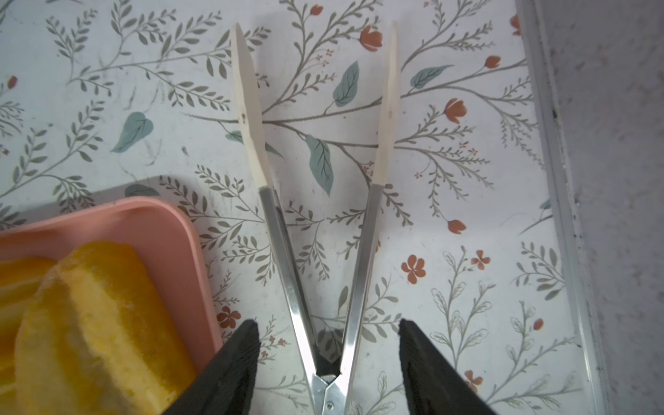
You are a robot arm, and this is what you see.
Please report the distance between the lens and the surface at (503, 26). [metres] ~0.164 meters.
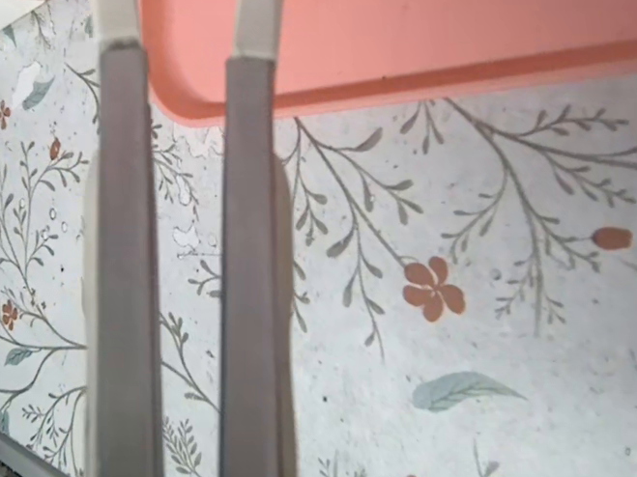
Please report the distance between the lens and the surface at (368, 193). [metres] ~0.211 meters.
